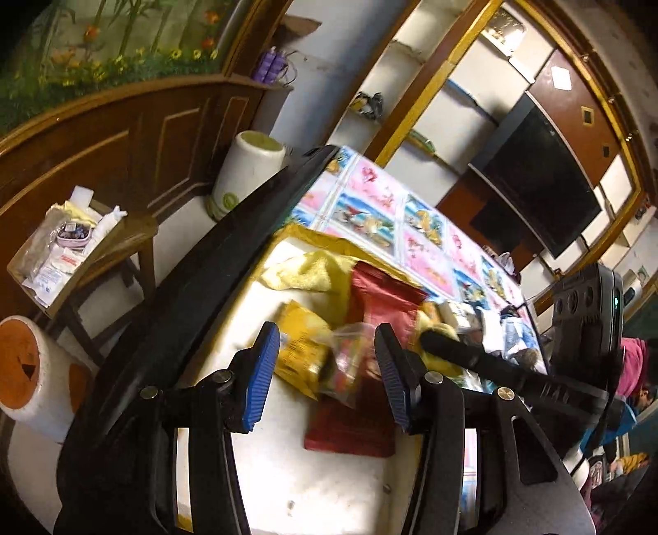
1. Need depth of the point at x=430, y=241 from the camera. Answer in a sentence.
It's roughly 0.527 m from the lens.
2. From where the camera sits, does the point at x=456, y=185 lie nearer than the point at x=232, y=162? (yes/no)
No
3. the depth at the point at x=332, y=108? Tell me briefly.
1.372 m from the camera.
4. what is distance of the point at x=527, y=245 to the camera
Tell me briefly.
Approximately 1.592 m.
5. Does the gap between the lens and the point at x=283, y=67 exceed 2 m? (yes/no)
No
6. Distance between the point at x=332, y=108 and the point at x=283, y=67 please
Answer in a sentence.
I'd say 0.414 m.
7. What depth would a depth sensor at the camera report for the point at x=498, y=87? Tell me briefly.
Approximately 0.992 m.
